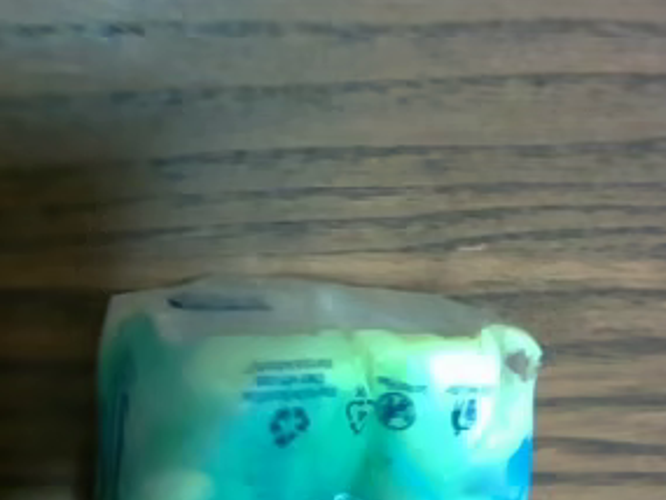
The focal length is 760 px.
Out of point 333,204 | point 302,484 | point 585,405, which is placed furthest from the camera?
point 585,405

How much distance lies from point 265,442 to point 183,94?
4.6cm

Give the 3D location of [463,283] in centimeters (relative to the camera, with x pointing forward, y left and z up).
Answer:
(11.8, -1.8, -0.5)

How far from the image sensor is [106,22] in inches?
3.62

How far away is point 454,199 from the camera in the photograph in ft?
0.38

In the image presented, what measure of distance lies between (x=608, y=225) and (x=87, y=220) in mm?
80

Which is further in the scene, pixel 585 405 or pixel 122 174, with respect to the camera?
pixel 585 405

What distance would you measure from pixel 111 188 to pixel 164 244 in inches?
0.40

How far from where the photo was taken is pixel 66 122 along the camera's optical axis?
0.09 m

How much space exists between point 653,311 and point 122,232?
0.09m

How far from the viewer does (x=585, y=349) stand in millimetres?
129

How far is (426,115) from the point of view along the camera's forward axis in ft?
0.37

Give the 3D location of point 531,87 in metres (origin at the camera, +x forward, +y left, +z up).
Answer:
(0.118, -0.027, 0.023)

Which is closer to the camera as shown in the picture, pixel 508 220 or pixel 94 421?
pixel 94 421

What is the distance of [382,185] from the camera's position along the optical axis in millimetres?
110

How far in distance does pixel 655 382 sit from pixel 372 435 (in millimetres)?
71

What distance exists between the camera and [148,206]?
9.7 centimetres

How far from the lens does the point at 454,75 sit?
11.3 cm

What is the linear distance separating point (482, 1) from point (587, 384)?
0.06 metres

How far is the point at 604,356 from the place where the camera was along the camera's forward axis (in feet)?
0.43

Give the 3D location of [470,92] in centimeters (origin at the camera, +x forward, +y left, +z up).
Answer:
(11.4, -1.8, 2.2)

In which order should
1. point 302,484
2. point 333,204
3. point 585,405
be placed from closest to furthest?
point 302,484 → point 333,204 → point 585,405

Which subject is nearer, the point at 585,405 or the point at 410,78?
the point at 410,78
